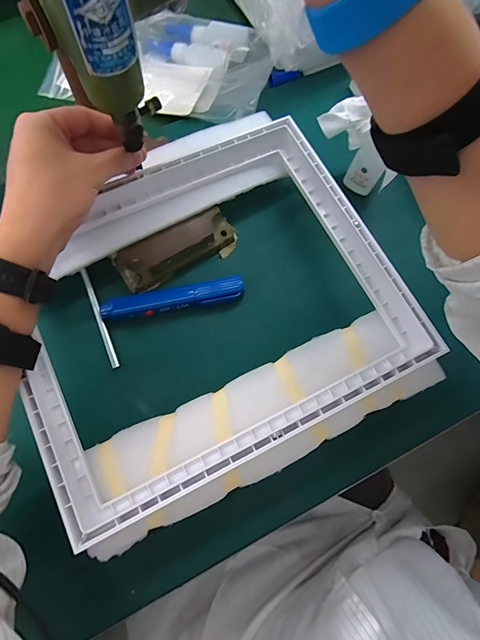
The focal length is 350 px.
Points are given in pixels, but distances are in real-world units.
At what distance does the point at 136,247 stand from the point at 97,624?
313mm

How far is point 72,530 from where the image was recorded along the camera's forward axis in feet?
0.775

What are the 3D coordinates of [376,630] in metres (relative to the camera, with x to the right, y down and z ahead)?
(0.100, 0.228, 0.256)

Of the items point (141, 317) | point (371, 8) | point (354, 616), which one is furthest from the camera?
point (141, 317)

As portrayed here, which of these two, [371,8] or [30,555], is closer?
[371,8]

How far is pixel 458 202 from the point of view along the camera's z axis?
201mm

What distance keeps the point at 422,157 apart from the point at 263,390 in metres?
0.200

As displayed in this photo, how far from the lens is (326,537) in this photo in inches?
17.47

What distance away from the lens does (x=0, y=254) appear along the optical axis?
223 mm

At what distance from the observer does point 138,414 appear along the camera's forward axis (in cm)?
32.2

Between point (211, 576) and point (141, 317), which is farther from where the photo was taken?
point (211, 576)

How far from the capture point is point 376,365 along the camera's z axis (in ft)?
1.026

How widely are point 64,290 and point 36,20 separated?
0.219 metres

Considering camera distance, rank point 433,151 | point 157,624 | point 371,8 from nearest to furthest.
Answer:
point 371,8 → point 433,151 → point 157,624

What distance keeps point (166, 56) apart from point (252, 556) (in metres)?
0.648

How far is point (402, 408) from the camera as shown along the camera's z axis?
0.375m

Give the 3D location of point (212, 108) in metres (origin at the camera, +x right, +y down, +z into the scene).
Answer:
(-0.035, -0.260, 0.437)

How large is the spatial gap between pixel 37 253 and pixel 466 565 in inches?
24.17

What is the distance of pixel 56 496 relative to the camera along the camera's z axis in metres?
0.242

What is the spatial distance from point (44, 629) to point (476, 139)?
1.282 feet

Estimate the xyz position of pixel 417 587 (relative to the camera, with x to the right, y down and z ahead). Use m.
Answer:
(0.133, 0.202, 0.265)

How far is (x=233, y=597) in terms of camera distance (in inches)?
16.26

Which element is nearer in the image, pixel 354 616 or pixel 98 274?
pixel 354 616
